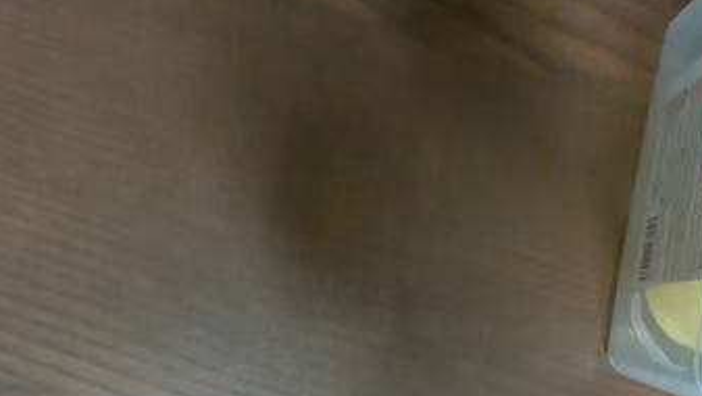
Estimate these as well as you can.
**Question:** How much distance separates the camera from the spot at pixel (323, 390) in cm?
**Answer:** ~27.0 cm

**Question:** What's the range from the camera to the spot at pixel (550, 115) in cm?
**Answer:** ~29.5 cm

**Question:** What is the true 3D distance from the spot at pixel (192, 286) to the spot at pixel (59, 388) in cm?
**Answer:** ~6.3 cm

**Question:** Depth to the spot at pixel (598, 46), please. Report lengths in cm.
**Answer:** ~30.1 cm

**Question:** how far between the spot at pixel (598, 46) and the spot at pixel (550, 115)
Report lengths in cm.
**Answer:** ~4.0 cm

